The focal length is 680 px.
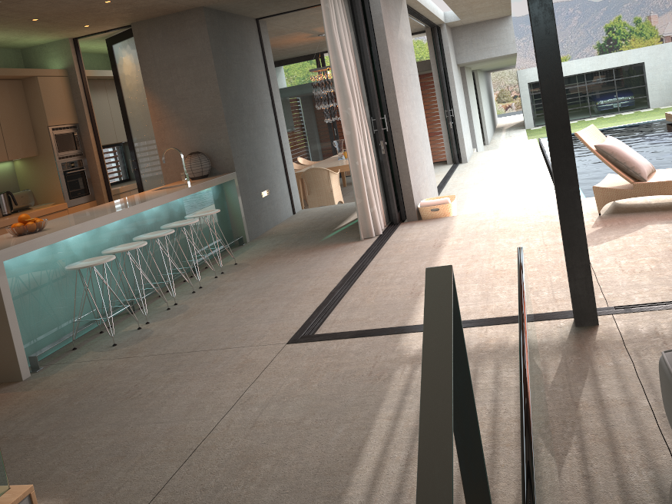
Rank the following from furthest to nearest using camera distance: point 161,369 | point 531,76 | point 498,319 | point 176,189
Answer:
point 531,76
point 176,189
point 161,369
point 498,319

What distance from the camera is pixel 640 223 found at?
19.3 ft

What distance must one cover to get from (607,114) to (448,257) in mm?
27942

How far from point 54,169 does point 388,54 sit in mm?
4335

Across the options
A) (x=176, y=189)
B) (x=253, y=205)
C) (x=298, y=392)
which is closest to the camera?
(x=298, y=392)

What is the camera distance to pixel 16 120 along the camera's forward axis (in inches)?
318

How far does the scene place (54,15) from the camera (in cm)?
711

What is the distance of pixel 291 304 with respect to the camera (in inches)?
212

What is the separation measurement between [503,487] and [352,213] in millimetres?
6993

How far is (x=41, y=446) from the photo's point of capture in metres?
3.63

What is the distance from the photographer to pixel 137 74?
28.9 ft

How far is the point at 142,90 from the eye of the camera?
8818 mm

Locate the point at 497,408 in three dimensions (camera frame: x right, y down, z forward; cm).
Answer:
(72, 69, 308)

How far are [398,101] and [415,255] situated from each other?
232 centimetres

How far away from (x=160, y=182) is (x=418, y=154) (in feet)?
11.3

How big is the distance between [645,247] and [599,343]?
198 cm

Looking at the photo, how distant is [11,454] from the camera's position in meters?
3.61

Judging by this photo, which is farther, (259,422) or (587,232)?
(587,232)

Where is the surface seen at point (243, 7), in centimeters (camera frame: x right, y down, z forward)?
(-120, -317, 858)

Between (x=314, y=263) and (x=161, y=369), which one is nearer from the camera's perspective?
(x=161, y=369)

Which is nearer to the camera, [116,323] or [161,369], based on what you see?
[161,369]

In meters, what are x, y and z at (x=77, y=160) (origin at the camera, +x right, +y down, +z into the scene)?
(-3.34, -1.19, 8.76)

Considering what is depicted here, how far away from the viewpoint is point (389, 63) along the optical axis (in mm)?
7636
